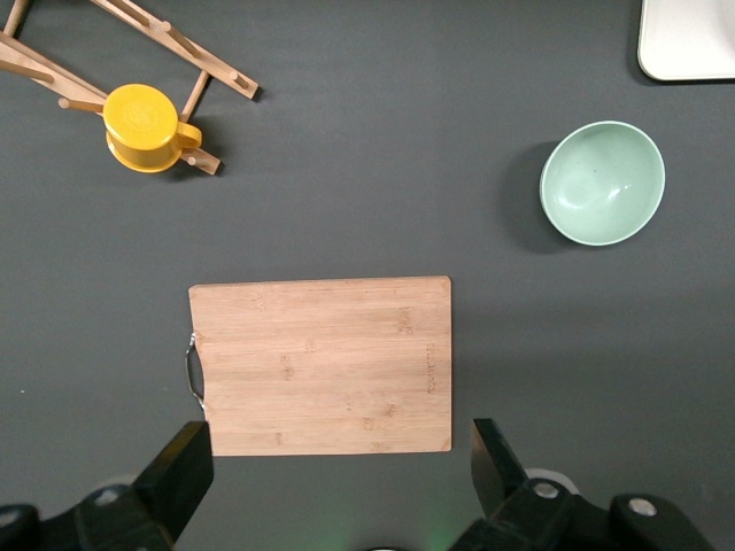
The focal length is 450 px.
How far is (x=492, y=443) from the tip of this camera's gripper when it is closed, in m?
0.059

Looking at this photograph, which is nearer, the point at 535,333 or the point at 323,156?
the point at 323,156

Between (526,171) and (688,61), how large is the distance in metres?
0.216

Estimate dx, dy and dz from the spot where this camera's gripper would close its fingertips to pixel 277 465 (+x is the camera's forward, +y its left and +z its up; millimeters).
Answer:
(459, 121, -198)

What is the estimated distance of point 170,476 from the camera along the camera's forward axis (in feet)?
0.392

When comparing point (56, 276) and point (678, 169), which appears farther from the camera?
point (56, 276)

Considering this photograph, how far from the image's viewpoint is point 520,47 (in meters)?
0.514

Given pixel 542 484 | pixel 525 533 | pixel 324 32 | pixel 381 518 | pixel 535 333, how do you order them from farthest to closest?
pixel 381 518 → pixel 535 333 → pixel 324 32 → pixel 542 484 → pixel 525 533

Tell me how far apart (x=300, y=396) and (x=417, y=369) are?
0.160 meters

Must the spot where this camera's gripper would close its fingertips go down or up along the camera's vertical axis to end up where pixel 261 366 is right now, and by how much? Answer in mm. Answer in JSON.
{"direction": "down", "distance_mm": 51}

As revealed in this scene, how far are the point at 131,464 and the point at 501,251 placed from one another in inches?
23.24

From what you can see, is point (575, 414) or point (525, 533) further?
point (575, 414)

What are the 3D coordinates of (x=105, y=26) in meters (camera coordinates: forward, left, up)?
(0.520, 0.313, 0.299)

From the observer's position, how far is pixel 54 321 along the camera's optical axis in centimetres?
59.0

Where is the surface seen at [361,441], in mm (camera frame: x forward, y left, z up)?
(604, 13, -219)

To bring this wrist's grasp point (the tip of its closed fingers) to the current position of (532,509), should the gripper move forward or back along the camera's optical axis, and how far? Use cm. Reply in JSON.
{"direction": "back", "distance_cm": 6.6}

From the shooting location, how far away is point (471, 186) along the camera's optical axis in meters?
0.545

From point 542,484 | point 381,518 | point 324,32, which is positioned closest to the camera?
point 542,484

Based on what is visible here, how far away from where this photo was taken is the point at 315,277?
57.0 centimetres

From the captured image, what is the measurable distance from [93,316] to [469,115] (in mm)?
547

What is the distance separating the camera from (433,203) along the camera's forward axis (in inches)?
21.64

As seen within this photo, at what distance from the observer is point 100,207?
560 mm

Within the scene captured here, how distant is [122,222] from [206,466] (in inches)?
20.06

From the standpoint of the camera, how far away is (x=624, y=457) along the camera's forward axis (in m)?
0.609

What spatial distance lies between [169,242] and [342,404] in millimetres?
308

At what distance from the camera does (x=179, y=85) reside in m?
0.530

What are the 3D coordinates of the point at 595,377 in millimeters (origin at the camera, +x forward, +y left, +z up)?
(587, -298, -128)
